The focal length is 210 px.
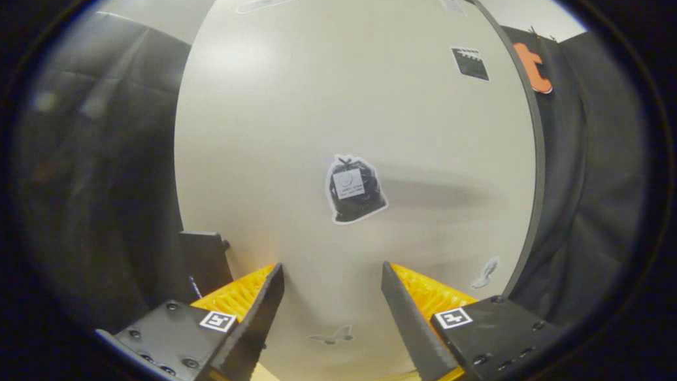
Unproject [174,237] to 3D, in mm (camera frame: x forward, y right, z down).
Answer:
(570, -572, 197)

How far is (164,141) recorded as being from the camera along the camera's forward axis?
20.77 inches

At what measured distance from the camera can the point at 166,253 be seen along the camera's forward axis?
0.527 meters

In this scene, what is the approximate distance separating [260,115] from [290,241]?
0.103m

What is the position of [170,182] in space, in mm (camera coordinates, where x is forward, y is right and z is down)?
(570, -574, -26)

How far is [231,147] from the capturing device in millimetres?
135

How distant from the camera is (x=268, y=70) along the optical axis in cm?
13.3

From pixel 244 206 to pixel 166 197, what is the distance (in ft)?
2.167

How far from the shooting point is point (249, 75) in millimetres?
132

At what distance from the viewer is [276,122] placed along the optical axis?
136mm

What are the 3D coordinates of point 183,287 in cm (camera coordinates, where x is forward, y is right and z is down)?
(55.8, -57.2, 42.1)

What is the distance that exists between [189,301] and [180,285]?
0.093 m

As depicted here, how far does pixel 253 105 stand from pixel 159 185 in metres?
0.662

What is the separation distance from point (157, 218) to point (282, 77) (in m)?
0.704

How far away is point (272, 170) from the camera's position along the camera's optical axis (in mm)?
138

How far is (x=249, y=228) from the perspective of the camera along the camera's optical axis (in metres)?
0.140

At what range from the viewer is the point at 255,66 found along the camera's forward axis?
5.19 inches
